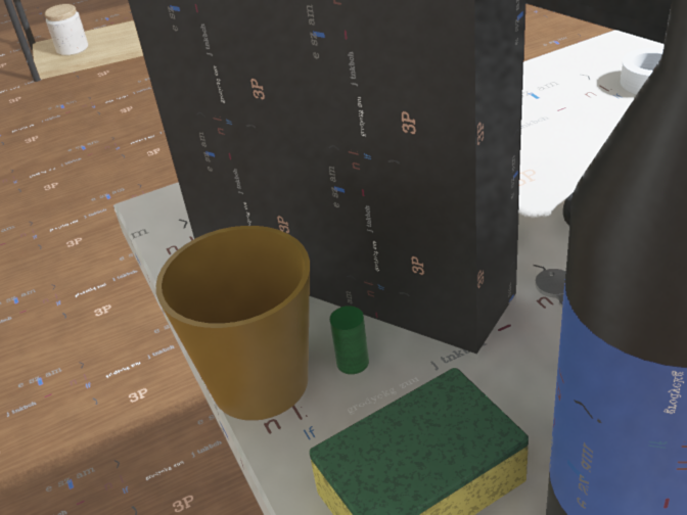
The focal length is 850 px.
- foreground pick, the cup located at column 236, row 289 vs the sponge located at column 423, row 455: the sponge
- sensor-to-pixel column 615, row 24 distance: 55.1 centimeters
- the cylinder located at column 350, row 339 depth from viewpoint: 46.7 centimeters
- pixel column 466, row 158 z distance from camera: 40.4 centimeters
